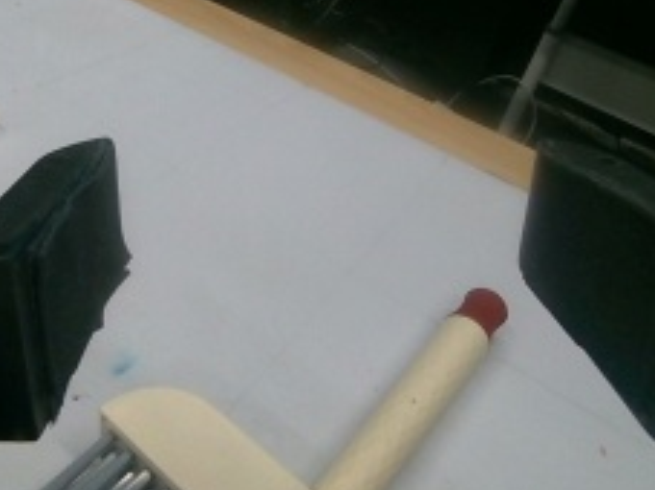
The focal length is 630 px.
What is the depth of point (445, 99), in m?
1.80
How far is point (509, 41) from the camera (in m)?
1.66
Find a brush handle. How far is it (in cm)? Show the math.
Position in the image: (393, 428)
Opposite edges: (396, 386), (437, 418)
Size in pixels = √((437 − 396)² + (418 − 386)²) = 52 px
Actual size ≈ 2.0 cm
Distance = focal length × actual size ÷ size in pixels = 630 × 2.0 ÷ 52 = 24.2 cm
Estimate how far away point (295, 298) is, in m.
0.30
